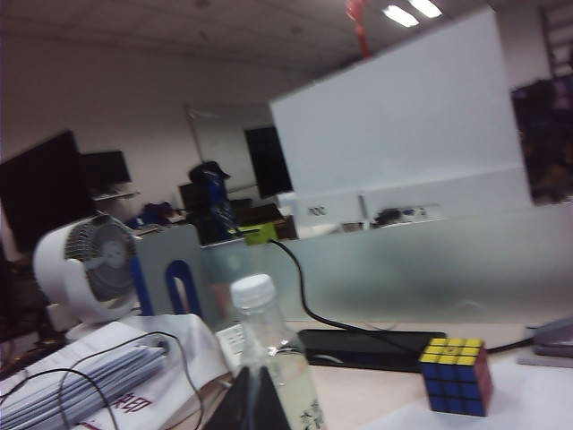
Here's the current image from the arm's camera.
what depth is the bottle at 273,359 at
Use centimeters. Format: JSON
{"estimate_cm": 37.6}
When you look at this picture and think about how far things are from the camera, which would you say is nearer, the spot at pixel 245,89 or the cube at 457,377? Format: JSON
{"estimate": "cube at 457,377"}
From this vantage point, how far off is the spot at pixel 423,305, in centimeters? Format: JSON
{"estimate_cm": 67.2}
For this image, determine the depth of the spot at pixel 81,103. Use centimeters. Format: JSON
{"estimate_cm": 371.6}
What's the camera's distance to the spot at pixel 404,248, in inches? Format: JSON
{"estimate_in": 26.1}
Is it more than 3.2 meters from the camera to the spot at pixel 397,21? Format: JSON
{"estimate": true}
